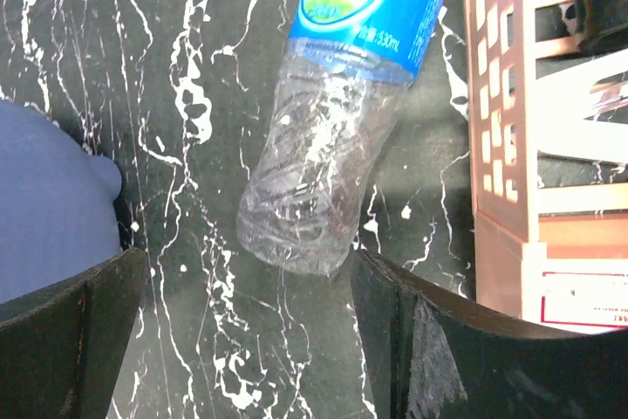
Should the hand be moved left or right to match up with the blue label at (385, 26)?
Right.
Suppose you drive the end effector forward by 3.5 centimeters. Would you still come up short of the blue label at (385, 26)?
Yes.
